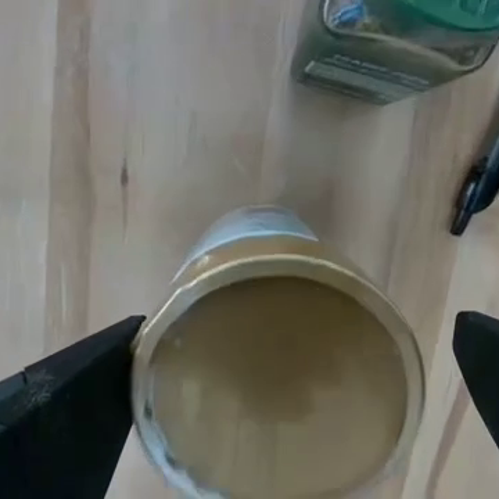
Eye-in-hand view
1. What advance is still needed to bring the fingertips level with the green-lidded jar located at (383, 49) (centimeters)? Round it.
2 cm
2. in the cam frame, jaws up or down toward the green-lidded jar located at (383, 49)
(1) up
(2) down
(1)
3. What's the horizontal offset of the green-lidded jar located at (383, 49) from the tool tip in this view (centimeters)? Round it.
2 cm right
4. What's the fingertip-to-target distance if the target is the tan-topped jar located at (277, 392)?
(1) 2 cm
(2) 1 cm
(1)
